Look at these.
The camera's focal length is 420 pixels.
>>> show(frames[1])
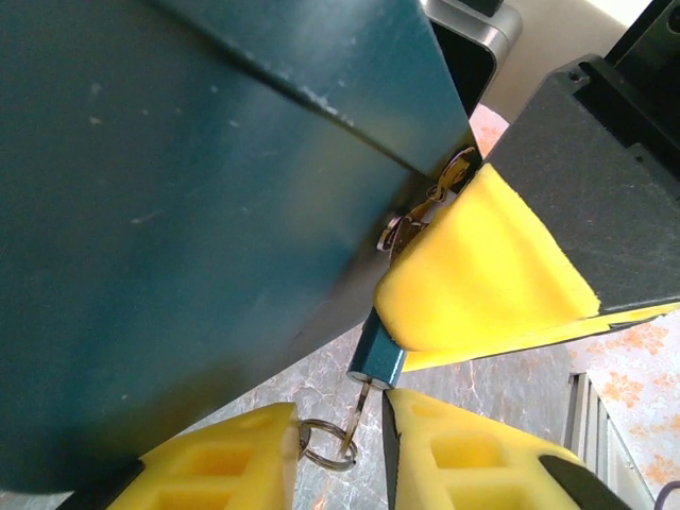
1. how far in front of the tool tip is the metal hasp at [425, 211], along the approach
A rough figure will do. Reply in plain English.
The metal hasp at [425, 211] lies ahead of the gripper tips, along the gripper axis, by 1 inch.
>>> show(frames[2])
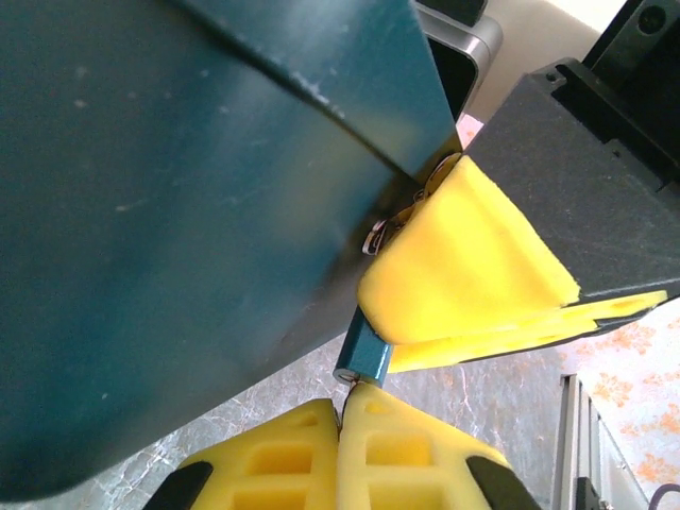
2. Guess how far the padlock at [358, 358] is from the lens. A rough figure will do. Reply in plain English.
From the viewpoint of this photo, the padlock at [358, 358] is 4 inches away.
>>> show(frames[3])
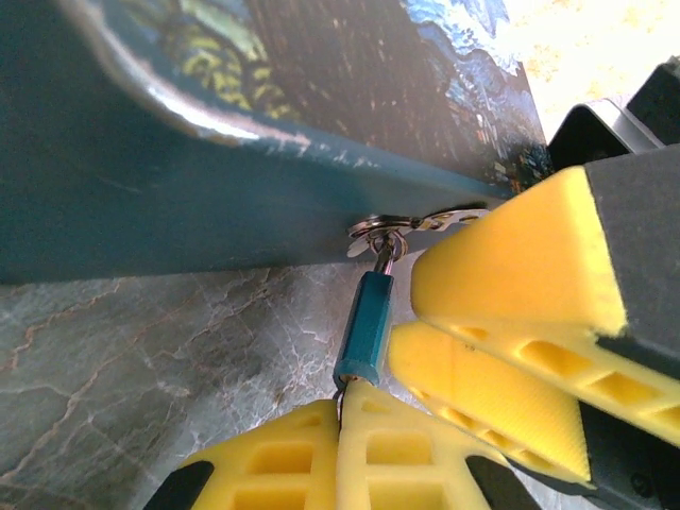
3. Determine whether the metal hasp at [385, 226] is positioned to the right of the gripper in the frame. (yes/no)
yes
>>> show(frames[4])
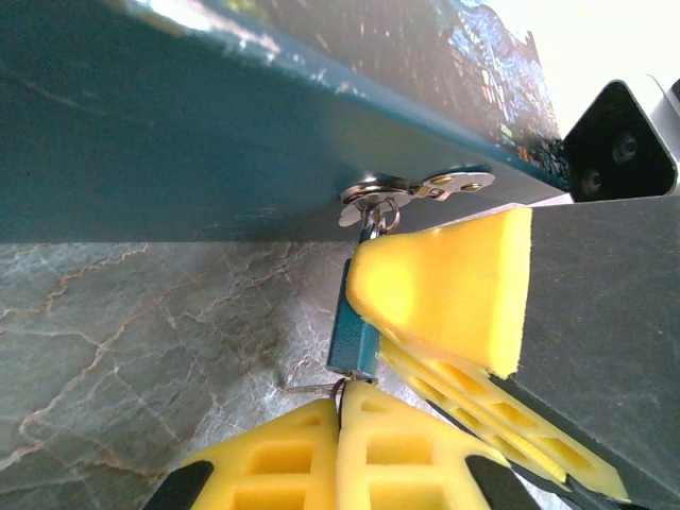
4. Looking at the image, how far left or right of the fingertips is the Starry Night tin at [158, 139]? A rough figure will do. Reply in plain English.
The lateral move that lines the hand up with the Starry Night tin at [158, 139] is 1 inch to the left.
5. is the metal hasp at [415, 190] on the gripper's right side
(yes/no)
yes
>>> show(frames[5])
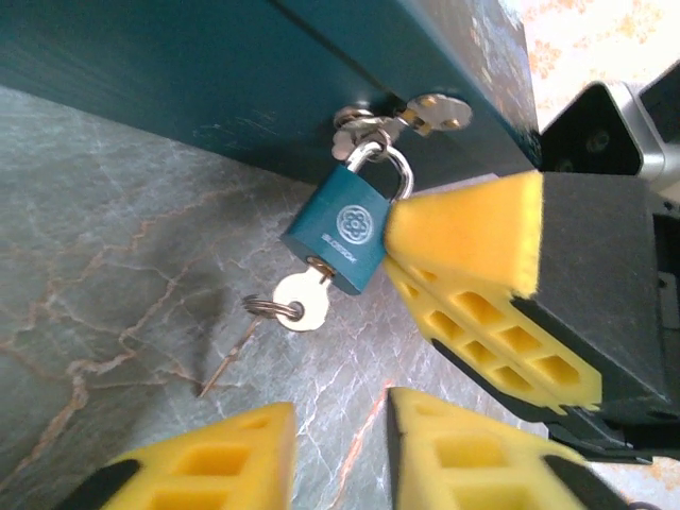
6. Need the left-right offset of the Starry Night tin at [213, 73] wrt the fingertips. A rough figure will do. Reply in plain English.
Taken left-right from the claw, the Starry Night tin at [213, 73] is located 1 inch to the left.
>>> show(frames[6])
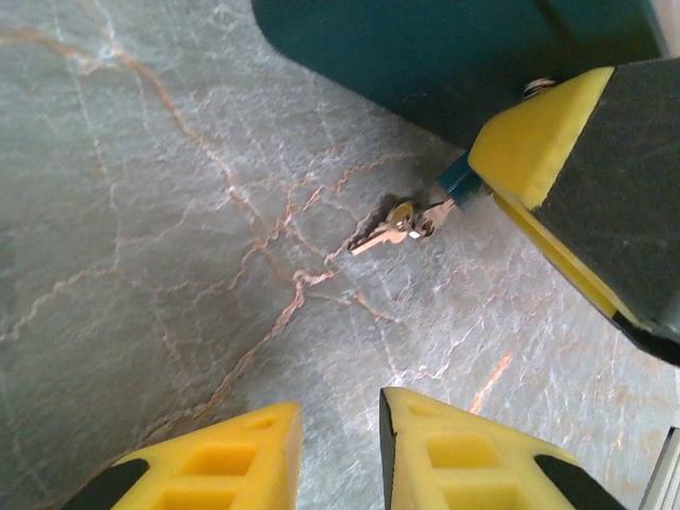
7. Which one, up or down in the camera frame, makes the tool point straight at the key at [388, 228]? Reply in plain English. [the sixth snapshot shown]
In the camera picture, the jaws need to travel toward the key at [388, 228] by going up.
